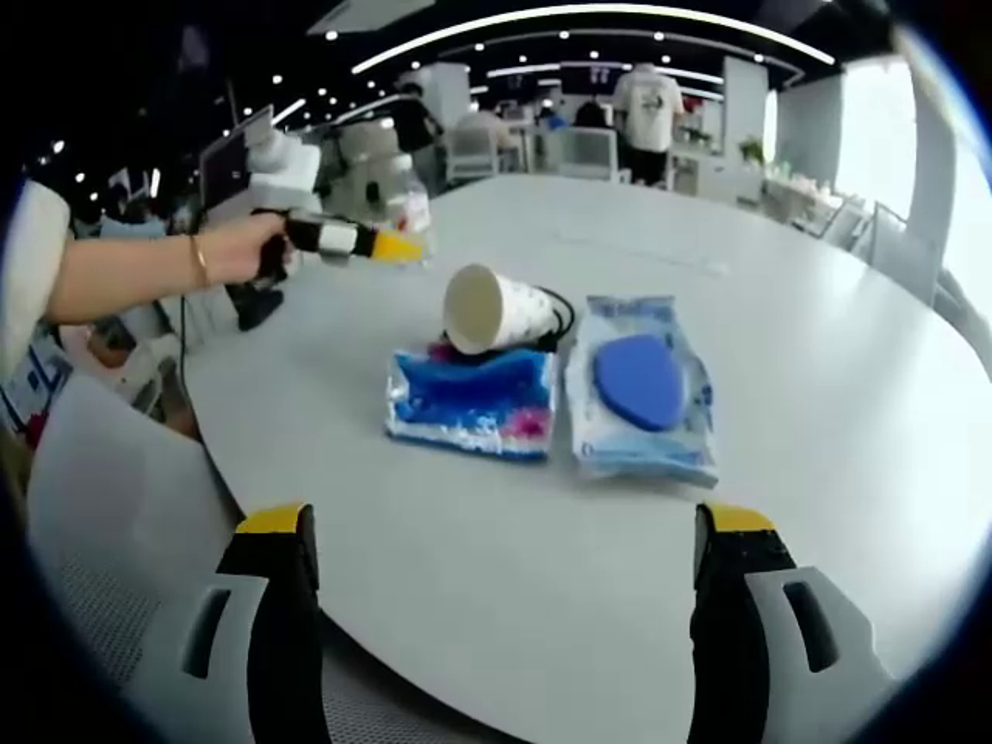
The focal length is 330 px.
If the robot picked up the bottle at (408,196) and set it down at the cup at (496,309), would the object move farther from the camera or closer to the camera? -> Closer
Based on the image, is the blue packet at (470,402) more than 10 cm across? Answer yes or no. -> No
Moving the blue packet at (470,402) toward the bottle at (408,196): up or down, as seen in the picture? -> Up
